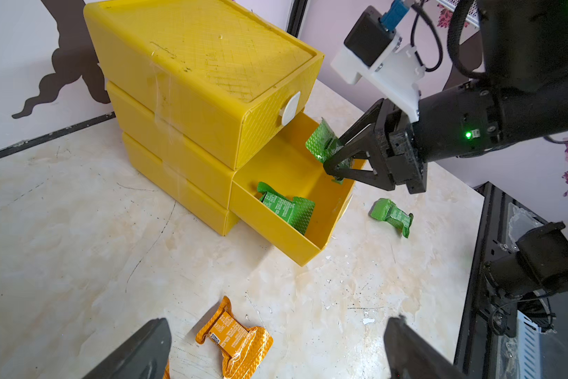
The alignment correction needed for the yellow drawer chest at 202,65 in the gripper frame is 6.7 cm to the left and 9.5 cm up.
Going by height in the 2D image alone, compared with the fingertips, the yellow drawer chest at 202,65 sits higher.
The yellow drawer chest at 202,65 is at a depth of 22.7 cm.
